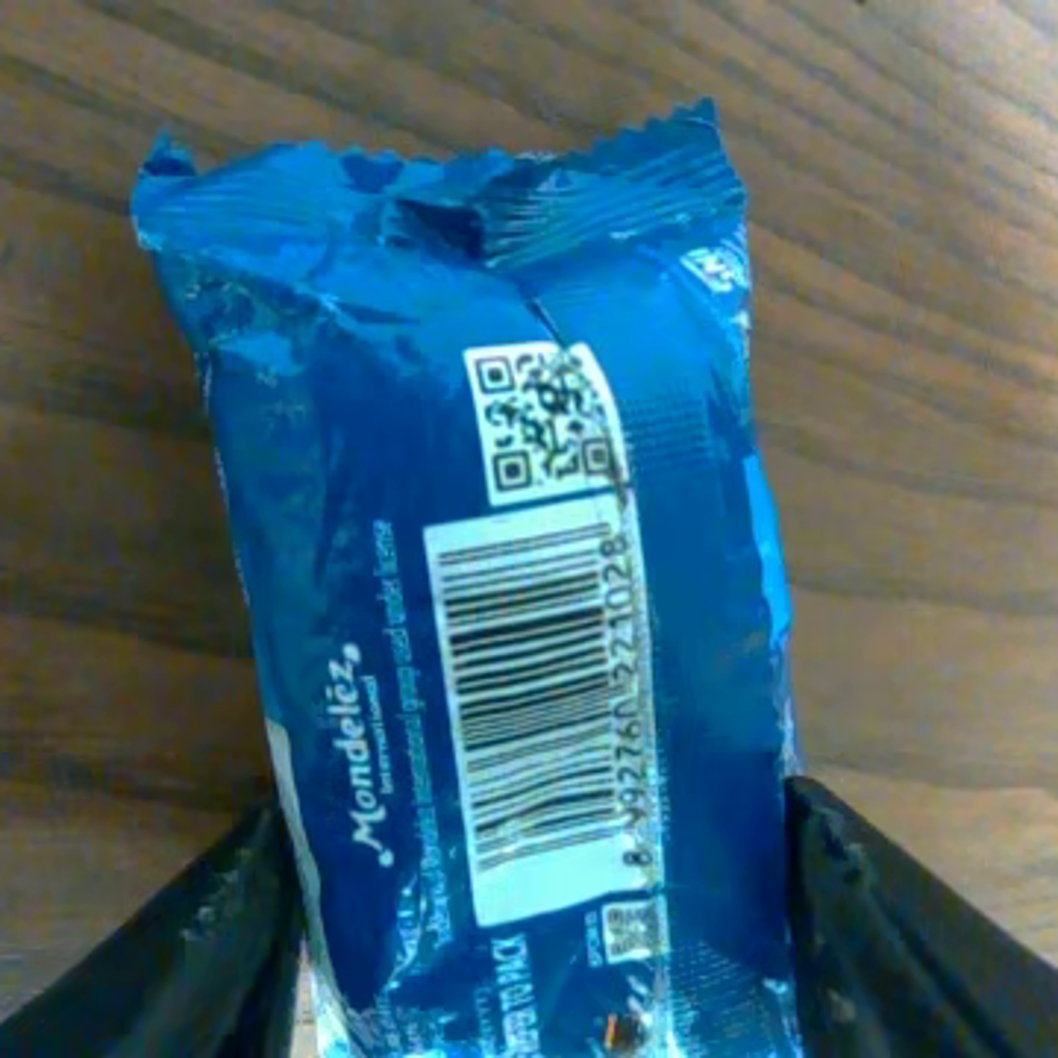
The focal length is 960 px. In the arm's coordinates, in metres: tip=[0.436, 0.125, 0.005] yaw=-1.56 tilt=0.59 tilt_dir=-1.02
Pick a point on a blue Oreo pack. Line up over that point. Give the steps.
Blue Oreo pack: pixel (465, 321)
Where the gripper would land: (503, 875)
Gap right in the image ≈ -0.011 m
Gap up in the image ≈ 0.053 m
Image right, in the arm's axes = (cos(yaw), sin(yaw)) = (cos(-1.56), sin(-1.56)) = (0.011, -1.000)
Image up, in the arm's axes = (-sin(yaw), cos(yaw)) = (1.000, 0.011)
Move = gap right * image right + gap up * image up = -0.011 * (0.011, -1.000) + 0.053 * (1.000, 0.011) = (0.053, 0.012) m
New position = tip + move = (0.436, 0.125) + (0.053, 0.012) = (0.489, 0.137) m
Length of the move = sqrt(0.053^2 + 0.012^2) = 0.054 m
Lined up to begin with (within 0.02 m)? 0.054 >= 0.02, so no
